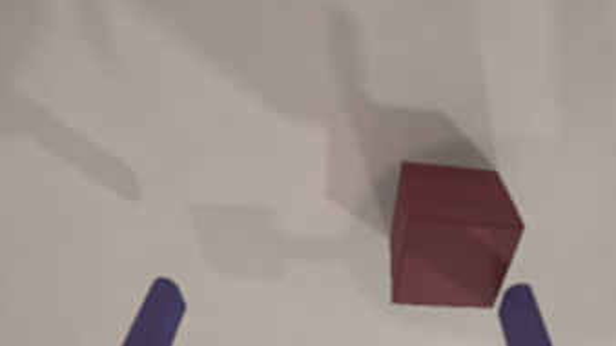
What distance lies between the cube and the tips of the gripper? Answer in a sentence. Right now, the cube is 4.2 cm from the gripper tips.
how much further does the gripper need to advance to be level with the spot at (x=522, y=88)
Answer in a sentence. Ignoring sideways offset, the spot at (x=522, y=88) is ahead of the fingertips along the tool axis by 3.7 cm.
Identify whether the spot at (x=522, y=88) is left or right of the gripper in the image. Answer in a sentence. To grasp the spot at (x=522, y=88), the jaws have to slide right.
